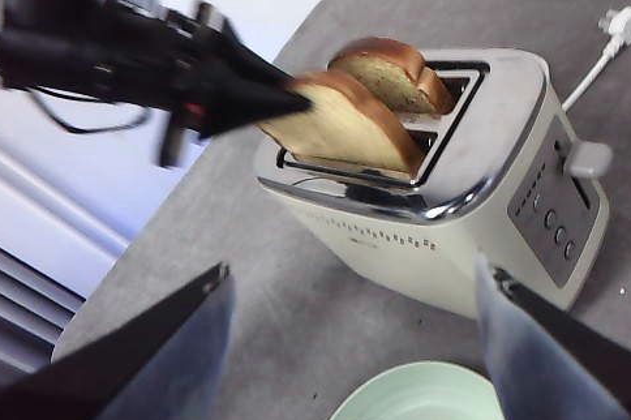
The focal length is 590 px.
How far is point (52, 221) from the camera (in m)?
1.461
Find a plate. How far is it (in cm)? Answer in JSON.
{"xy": [438, 407], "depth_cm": 47.6}
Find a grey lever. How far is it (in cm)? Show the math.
Location: (588, 159)
Endpoints: (588, 142), (588, 178)
Apparent span = 178 - 142 = 36 px
Physical span ≈ 2.5 cm
Distance from the camera = focal length * physical span / apparent span = 590 * 2.5 / 36 = 41.0 cm
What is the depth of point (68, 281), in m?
1.504
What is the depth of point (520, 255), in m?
0.403
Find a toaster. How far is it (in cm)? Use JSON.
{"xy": [505, 185], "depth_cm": 37.3}
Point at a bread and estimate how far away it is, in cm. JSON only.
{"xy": [391, 68], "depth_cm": 44.4}
